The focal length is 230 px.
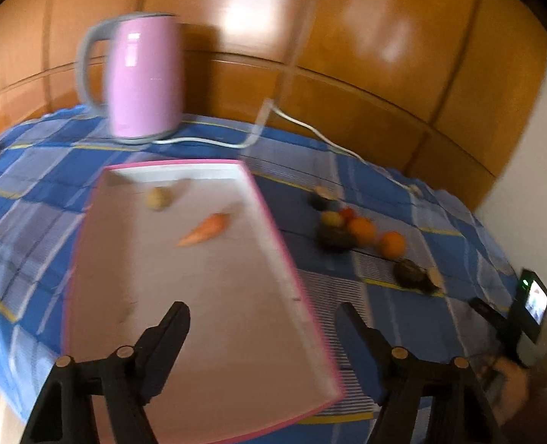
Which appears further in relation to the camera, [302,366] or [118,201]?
[118,201]

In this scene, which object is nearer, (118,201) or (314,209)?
(118,201)

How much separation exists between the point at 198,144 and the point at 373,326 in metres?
0.38

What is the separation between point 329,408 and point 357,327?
0.12 meters

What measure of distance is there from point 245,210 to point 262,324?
14.3 centimetres

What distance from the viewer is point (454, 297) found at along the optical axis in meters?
0.28

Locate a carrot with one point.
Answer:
[205,228]

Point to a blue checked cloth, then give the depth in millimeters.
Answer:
[408, 318], 233 millimeters

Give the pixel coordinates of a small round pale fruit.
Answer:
[157,198]

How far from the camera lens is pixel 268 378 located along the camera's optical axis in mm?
151

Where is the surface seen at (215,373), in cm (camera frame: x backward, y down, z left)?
(-14.4, 11.3, 4.3)

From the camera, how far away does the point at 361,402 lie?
0.15 meters

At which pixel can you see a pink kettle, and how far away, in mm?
(142, 75), 280 mm

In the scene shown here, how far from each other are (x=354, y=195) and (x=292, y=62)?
12.90 inches

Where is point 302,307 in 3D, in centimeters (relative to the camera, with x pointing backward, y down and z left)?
(-18.2, 7.0, -2.5)

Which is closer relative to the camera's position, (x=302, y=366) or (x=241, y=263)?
(x=302, y=366)

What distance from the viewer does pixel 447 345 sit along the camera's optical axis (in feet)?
0.69

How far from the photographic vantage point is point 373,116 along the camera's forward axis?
19.48 inches

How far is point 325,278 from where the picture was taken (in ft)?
0.81

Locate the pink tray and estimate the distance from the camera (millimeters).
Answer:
(203, 299), 187 millimeters

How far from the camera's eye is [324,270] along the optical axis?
10.10 inches

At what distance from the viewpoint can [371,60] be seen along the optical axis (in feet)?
1.31
